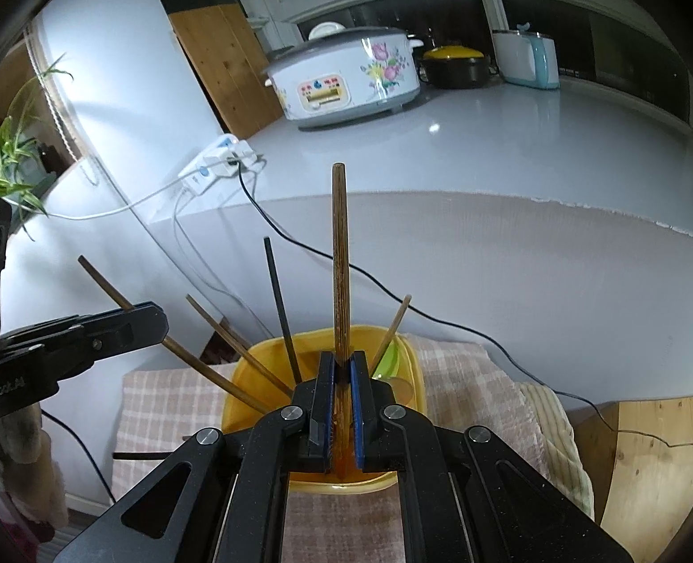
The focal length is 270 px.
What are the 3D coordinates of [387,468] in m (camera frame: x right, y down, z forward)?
(0.012, 0.053, 0.064)

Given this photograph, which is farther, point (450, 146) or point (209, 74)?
point (209, 74)

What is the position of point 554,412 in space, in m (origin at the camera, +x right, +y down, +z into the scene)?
(0.222, 0.137, 0.202)

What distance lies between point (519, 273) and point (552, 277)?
0.04 m

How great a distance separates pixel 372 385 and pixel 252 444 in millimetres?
49

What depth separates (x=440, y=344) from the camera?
31.7 centimetres

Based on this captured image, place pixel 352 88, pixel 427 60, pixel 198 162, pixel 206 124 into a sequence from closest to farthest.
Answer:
pixel 352 88 < pixel 198 162 < pixel 427 60 < pixel 206 124

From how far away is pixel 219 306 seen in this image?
0.60 meters

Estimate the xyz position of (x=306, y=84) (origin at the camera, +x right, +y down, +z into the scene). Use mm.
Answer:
(-58, -292, 325)

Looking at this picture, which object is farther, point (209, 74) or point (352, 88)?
point (209, 74)

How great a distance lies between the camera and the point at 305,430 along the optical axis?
0.07 metres

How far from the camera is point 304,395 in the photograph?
0.288 ft

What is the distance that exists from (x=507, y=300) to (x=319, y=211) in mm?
213

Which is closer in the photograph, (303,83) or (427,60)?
(303,83)

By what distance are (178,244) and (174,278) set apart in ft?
0.38

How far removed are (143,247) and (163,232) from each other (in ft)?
0.21

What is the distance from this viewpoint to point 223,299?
55.1 cm

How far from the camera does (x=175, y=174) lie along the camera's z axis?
1.515 ft

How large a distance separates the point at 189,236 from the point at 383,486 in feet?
1.45

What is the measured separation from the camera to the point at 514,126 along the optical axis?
0.25 meters

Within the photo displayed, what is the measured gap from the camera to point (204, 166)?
14.53 inches

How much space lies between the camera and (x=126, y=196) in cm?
37.1

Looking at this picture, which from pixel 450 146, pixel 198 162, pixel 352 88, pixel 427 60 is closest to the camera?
pixel 450 146
